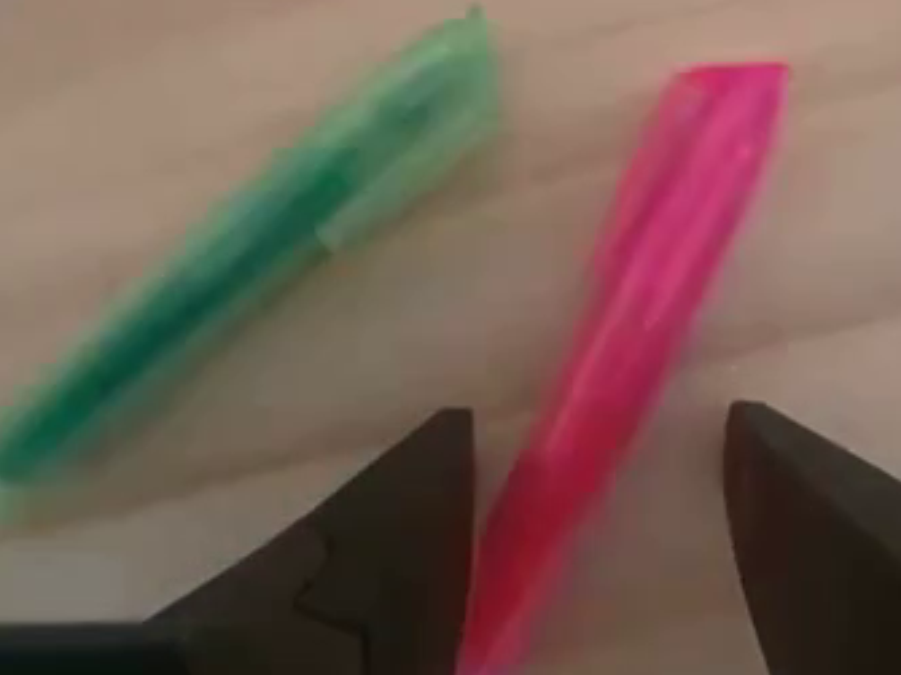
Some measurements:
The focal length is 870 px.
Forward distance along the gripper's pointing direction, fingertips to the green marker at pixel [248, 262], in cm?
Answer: 0.8
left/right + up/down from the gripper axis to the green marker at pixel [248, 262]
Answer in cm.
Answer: 4.6 left / 2.1 up
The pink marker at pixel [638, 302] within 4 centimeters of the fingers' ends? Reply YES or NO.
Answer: YES
